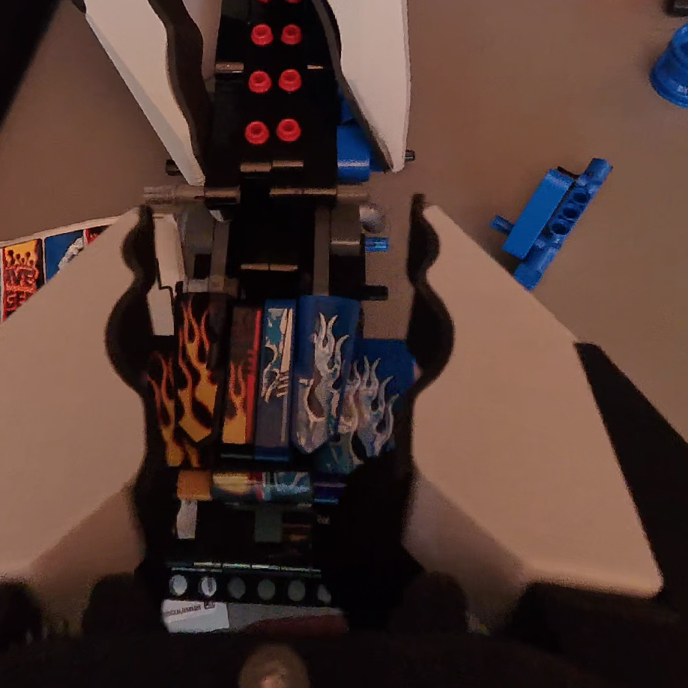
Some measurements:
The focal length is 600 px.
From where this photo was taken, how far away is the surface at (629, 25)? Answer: 0.284 m
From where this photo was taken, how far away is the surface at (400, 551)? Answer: 0.187 m
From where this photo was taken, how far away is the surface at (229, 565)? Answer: 0.158 m
